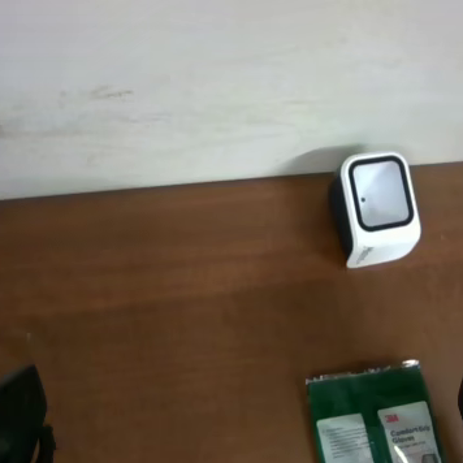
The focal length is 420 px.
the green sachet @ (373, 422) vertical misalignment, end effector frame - 12.5 inches down.
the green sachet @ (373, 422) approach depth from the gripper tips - 10.1 inches.
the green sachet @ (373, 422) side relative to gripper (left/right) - Right.
